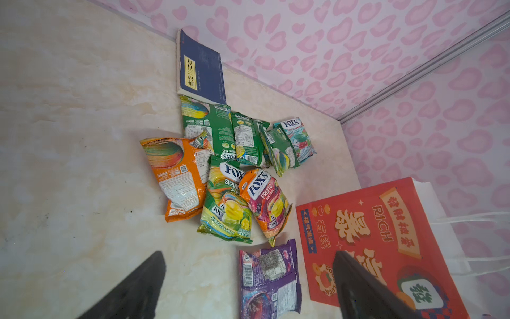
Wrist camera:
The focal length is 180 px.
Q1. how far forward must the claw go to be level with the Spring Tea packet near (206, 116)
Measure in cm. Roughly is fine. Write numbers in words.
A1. Thirty-five centimetres.

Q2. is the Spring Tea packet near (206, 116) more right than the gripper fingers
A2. No.

